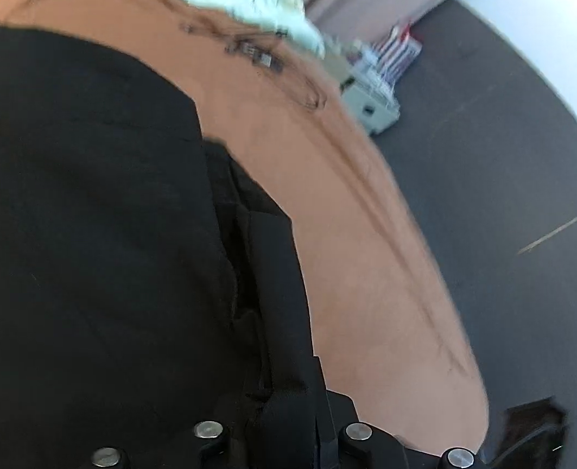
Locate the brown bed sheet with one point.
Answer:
(366, 283)

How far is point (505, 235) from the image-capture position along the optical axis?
3.847ft

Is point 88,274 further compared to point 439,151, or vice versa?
point 439,151

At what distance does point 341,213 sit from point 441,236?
43.78 inches

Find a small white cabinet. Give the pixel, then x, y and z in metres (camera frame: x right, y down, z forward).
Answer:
[366, 87], at (0.334, -0.638, 1.311)

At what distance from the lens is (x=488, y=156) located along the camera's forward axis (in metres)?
1.24

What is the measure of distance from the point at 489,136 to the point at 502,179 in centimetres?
20.4

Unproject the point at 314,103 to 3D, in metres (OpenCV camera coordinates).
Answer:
(0.053, -0.273, 0.653)

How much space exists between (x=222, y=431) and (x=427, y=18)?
2.03 metres

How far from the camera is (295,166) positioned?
0.43 metres

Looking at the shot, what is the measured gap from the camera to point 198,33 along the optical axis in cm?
51.7

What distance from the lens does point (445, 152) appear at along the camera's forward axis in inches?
54.41

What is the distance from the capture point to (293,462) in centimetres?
6.9

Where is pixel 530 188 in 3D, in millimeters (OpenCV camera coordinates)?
(990, -223, 1102)

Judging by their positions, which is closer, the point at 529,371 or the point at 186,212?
the point at 186,212

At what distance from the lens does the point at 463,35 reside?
1.32 meters

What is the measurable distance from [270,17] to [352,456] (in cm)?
100.0

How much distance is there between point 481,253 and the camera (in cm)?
124.1

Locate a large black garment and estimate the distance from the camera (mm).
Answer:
[51, 250], 168 mm

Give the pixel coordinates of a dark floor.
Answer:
(551, 228)
